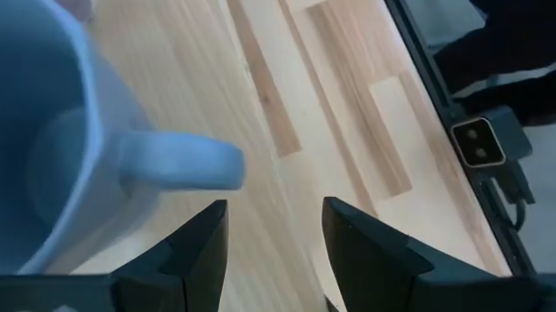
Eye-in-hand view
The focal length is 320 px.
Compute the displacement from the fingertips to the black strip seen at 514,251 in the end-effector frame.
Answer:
24.7 centimetres right, 13.3 centimetres down, 15.8 centimetres forward.
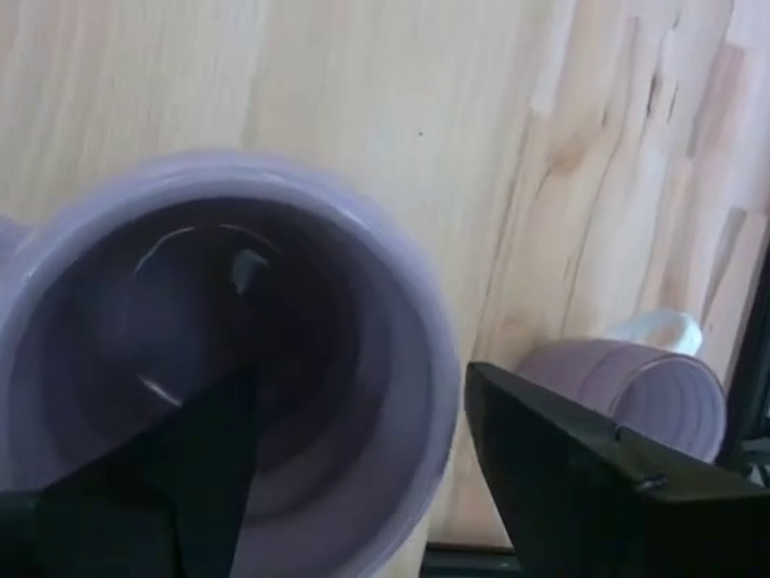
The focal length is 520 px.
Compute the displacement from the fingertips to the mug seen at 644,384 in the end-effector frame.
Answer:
17.6 centimetres right, 9.6 centimetres down, 16.0 centimetres forward.
